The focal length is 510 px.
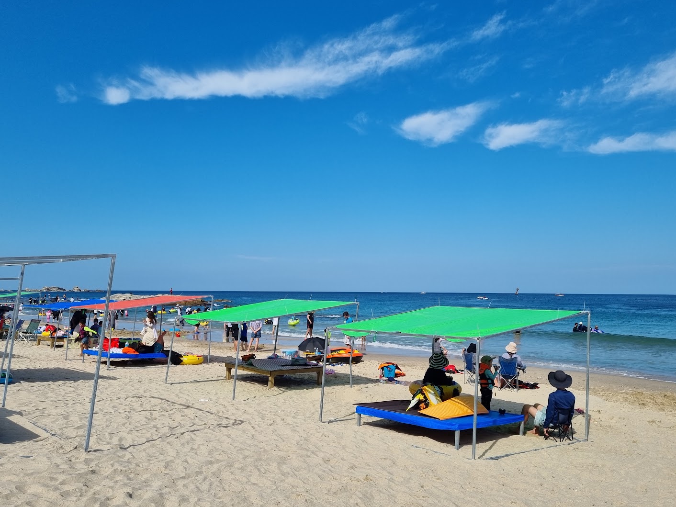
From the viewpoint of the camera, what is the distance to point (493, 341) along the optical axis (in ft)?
95.7

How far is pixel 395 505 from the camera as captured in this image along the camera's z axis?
5.13 metres

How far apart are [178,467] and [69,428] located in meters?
2.34

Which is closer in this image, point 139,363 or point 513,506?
point 513,506

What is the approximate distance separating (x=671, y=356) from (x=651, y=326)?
2134cm

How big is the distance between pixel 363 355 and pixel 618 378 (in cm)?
943

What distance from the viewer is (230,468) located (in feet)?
19.1

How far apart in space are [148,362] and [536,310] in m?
12.1

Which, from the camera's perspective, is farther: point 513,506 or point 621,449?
point 621,449

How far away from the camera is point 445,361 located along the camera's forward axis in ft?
30.0

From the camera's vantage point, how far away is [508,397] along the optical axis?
1240 centimetres

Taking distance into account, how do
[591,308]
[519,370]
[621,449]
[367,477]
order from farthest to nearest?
[591,308] → [519,370] → [621,449] → [367,477]

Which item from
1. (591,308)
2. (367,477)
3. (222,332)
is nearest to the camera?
(367,477)

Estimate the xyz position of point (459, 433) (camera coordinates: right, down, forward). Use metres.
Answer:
(1.91, 2.81, 7.87)

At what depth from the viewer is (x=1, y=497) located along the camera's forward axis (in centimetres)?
438

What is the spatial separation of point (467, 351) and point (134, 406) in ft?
30.5

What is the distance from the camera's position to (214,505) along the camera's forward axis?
4766 mm

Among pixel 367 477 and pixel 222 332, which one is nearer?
pixel 367 477

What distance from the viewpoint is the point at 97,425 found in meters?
7.31

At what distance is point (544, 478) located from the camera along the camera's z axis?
6331 millimetres

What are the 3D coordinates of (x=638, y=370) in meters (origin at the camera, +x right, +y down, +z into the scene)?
(11.31, 4.43, 18.89)

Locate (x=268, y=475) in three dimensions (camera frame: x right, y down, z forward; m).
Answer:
(-0.78, 2.51, 5.71)

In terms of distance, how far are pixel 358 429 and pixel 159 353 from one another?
9.27 meters
